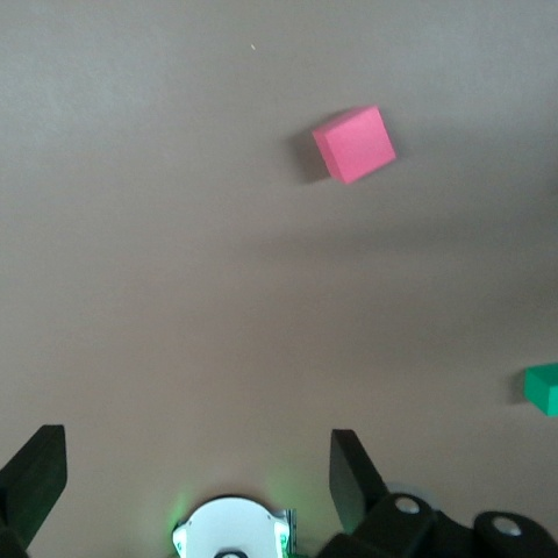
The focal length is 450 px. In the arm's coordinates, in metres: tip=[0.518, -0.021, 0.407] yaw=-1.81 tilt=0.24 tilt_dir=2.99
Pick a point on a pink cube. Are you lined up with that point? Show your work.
Pink cube: at (353, 142)
Where the gripper would land: (209, 226)
Gap right in the image ≈ 0.154 m
Gap up in the image ≈ 0.098 m
Image right, in the arm's axes = (cos(yaw), sin(yaw)) = (cos(-1.81), sin(-1.81)) = (-0.237, -0.972)
Image up, in the arm's axes = (-sin(yaw), cos(yaw)) = (0.972, -0.237)
Move = gap right × image right + gap up × image up = 0.154 × (-0.237, -0.972) + 0.098 × (0.972, -0.237) = (0.059, -0.173) m
Goal = tip + move = (0.518, -0.021) + (0.059, -0.173) = (0.577, -0.194) m
Distance to move = √(0.059² + (-0.173)²) = 0.183 m
Lined up (within 0.02 m)? 0.183 ≥ 0.02, so no
